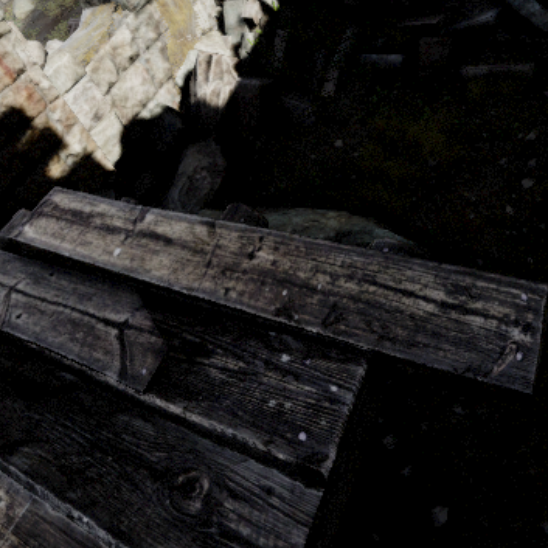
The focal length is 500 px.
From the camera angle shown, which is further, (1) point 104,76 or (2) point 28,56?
(1) point 104,76

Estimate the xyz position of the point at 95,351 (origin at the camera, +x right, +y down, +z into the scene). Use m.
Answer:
(-0.71, 0.29, 2.05)

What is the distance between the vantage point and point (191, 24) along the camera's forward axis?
248 inches

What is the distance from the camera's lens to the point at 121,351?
2007 mm

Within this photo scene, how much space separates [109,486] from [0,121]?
3.46m

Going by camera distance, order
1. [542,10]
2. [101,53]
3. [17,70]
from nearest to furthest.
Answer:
[17,70] → [542,10] → [101,53]

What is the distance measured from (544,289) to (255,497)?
42.2 inches

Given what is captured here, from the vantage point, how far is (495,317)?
5.22 feet

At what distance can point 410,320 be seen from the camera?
168cm

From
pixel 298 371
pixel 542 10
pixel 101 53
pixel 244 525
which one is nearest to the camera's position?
pixel 244 525

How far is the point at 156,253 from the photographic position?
220 cm

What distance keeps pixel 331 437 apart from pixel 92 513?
785 mm

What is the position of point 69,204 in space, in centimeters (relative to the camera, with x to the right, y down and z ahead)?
(-109, -38, 260)

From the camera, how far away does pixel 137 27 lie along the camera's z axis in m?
5.52

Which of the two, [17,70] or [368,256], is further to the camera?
[17,70]

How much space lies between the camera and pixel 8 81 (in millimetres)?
3970

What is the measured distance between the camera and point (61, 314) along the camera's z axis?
226cm

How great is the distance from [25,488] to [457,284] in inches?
63.2

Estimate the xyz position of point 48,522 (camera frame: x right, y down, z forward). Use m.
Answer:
(-0.71, 0.76, 1.71)

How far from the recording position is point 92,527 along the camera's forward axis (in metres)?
1.66

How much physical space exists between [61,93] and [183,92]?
6.87 ft

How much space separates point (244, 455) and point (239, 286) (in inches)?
23.7

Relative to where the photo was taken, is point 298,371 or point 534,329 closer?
point 534,329
